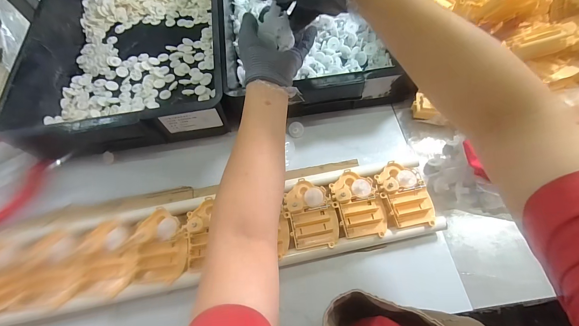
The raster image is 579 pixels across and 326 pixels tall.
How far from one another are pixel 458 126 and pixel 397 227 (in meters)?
0.165

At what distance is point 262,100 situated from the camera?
0.317 meters

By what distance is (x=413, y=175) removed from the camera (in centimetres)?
40.3

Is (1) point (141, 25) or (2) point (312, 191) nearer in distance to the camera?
(2) point (312, 191)

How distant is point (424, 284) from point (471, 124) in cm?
23.7

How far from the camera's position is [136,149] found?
1.566 ft

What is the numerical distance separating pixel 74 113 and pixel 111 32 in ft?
0.774

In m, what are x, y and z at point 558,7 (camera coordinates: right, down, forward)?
(0.475, -0.274, 0.466)

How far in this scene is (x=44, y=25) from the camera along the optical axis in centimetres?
50.1

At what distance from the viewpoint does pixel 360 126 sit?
495 millimetres

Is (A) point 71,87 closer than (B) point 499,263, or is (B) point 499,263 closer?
(B) point 499,263

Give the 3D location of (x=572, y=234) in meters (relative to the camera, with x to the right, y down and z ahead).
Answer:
(0.180, 0.046, 0.169)

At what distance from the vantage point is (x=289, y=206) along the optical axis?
38.3 centimetres

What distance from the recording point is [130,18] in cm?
62.7

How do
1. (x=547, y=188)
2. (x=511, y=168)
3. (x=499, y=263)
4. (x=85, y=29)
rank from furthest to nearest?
(x=85, y=29), (x=499, y=263), (x=511, y=168), (x=547, y=188)

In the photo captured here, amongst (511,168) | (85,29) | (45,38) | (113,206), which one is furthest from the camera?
(85,29)

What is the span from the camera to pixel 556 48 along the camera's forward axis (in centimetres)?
38.1

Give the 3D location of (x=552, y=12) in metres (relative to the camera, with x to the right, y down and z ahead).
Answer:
(0.474, -0.272, 0.477)

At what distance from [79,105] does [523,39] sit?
2.541 ft

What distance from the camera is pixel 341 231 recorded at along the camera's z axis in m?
0.380

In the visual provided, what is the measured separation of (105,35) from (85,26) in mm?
48

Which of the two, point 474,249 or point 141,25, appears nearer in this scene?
point 474,249

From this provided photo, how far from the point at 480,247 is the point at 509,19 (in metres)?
0.375
